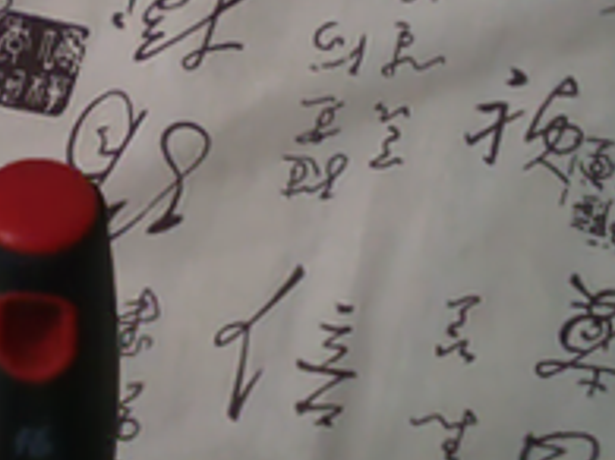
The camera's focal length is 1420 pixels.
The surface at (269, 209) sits 445 millimeters from the camera.
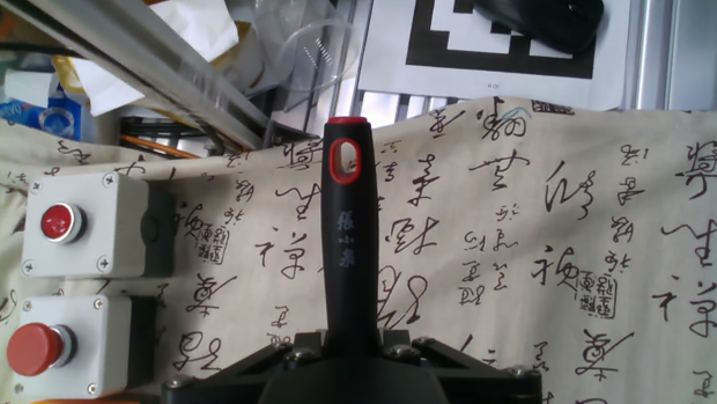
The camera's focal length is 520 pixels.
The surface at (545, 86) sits 420 millimeters from the camera.
